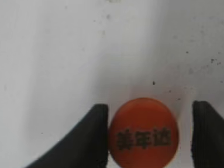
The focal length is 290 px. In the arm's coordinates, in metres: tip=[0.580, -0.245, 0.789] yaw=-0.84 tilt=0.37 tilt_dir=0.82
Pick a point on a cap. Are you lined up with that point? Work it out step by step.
Cap: pixel (143, 135)
Where the gripper would land: (151, 124)
Offset right in the image ≈ -0.002 m
Offset up in the image ≈ -0.001 m
Image right, in the arm's axes = (cos(yaw), sin(yaw)) = (cos(-0.84), sin(-0.84)) = (0.667, -0.745)
Image up, in the arm's axes = (-sin(yaw), cos(yaw)) = (0.745, 0.667)
Move = offset right × image right + offset up × image up = -0.002 × (0.667, -0.745) + (-0.001) × (0.745, 0.667) = (-0.002, 0.001) m
Target = tip + move = (0.580, -0.245) + (-0.002, 0.001) = (0.578, -0.244) m
Length of the move = √((-0.002)² + 0.001²) = 0.002 m
Lined up (within 0.02 m)? 0.002 < 0.02, so yes
